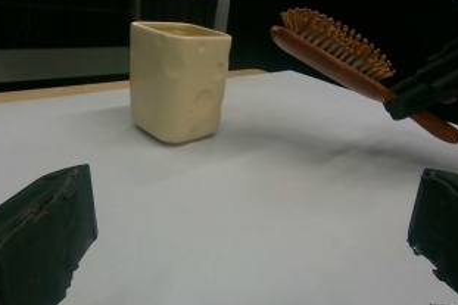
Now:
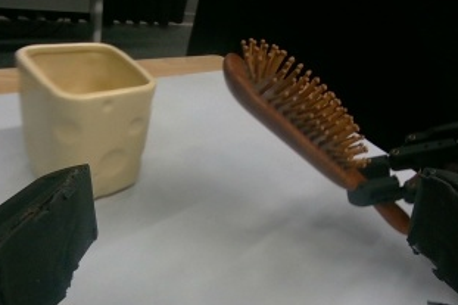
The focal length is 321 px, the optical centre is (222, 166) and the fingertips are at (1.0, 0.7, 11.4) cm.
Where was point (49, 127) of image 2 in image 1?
[159, 68]
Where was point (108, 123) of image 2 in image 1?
[201, 62]
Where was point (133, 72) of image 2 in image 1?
[212, 36]
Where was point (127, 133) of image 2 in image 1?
[214, 76]
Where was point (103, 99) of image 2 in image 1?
[199, 40]
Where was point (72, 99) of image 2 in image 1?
[179, 38]
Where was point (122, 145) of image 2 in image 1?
[210, 87]
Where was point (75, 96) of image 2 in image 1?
[180, 37]
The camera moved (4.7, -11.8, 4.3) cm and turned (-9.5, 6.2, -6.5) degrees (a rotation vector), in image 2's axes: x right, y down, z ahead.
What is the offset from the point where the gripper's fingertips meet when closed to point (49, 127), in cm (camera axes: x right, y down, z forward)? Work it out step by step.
Same point in image 1: (159, 68)
Lens distortion: small
With the camera's turn undone = (159, 68) rotated by (9.5, -6.2, 6.5) degrees = (132, -7)
Shift in y = -7 − 127 = -134 px
Pixels from centre = -7 − 166 = -173 px
Depth = (focal length × move down − pixels from centre × move ahead) / shift = (321 × (-11.8) − (-173) × 4.3) / (-134) = (-3787.8 − (-743.9)) / (-134) = -3043.9 / (-134) = 22.7 cm
Right of the camera = (x − centre x) × depth / focal length = (49 − 222) × 22.7 / 321 = -12.2 cm
Down from the camera = (y − centre y) × depth / focal length = (127 − 166) × 22.7 / 321 = -2.8 cm
Offset = (right, down, depth) − fingertips = (-12.2, -2.8, 22.7) − (1.0, 0.7, 11.4) = (-13.2, -3.5, 11.3) cm
Between the fingers? no
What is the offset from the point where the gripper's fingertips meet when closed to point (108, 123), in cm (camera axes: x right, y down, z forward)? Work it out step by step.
Same point in image 1: (201, 62)
Lens distortion: small
With the camera's turn undone = (201, 62) rotated by (9.5, -6.2, 6.5) degrees = (179, -6)
Shift in y = -6 − 123 = -129 px
Pixels from centre = -6 − 166 = -172 px
Depth = (focal length × move down − pixels from centre × move ahead) / shift = (321 × (-11.8) − (-172) × 4.3) / (-129) = (-3787.8 − (-739.6)) / (-129) = -3048.2 / (-129) = 23.6 cm
Right of the camera = (x − centre x) × depth / focal length = (108 − 222) × 23.6 / 321 = -8.4 cm
Down from the camera = (y − centre y) × depth / focal length = (123 − 166) × 23.6 / 321 = -3.2 cm
Offset = (right, down, depth) − fingertips = (-8.4, -3.2, 23.6) − (1.0, 0.7, 11.4) = (-9.4, -3.9, 12.2) cm
Between the fingers? no
